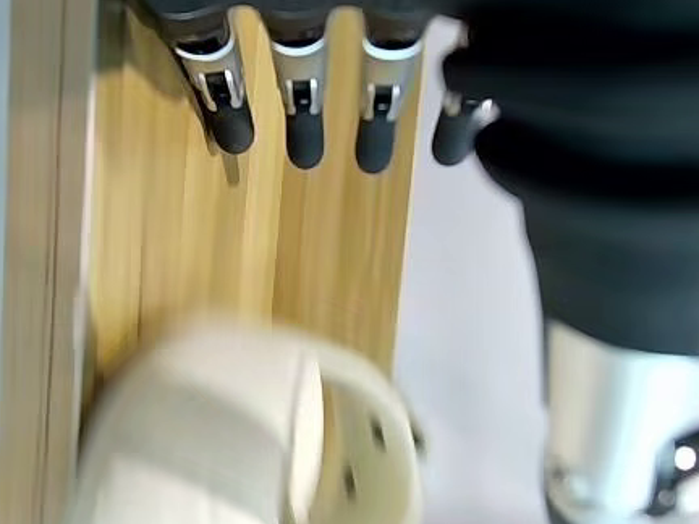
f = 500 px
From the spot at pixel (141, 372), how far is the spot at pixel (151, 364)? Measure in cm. 0.3 cm
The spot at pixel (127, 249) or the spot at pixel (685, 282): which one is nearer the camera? The spot at pixel (685, 282)
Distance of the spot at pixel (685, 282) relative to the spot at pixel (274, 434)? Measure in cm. 8.8 cm
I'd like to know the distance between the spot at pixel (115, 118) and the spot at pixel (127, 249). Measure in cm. 3.1 cm
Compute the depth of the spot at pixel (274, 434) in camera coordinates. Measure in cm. 11.4 cm
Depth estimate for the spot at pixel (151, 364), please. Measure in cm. 12.4 cm
